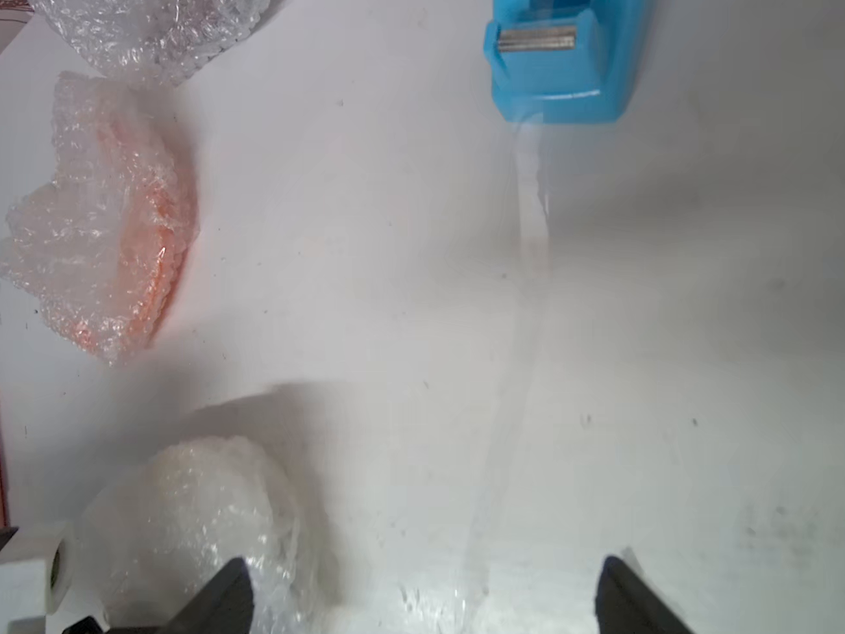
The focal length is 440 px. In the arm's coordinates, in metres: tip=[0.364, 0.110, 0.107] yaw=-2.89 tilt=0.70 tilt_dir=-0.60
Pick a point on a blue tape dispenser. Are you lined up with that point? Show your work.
Blue tape dispenser: pixel (560, 67)
Going straight down, the gripper lands at: (540, 475)
Error right in the image ≈ 0.017 m
Error up in the image ≈ 0.133 m
Image right, in the arm's axes = (cos(yaw), sin(yaw)) = (cos(-2.89), sin(-2.89)) = (-0.969, -0.249)
Image up, in the arm's axes = (-sin(yaw), cos(yaw)) = (0.249, -0.969)
Move = error right · image right + error up · image up = 0.017 · (-0.969, -0.249) + 0.133 · (0.249, -0.969) = (0.017, -0.133) m
Target = tip + move = (0.364, 0.110) + (0.017, -0.133) = (0.381, -0.023) m
Length of the move = √(0.017² + (-0.133)²) = 0.134 m
Lined up (within 0.02 m)? 0.134 ≥ 0.02, so no
